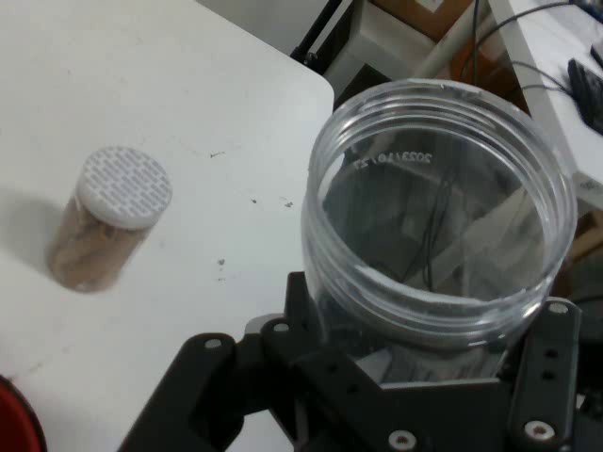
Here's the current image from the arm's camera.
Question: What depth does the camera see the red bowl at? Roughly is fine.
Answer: 347 millimetres

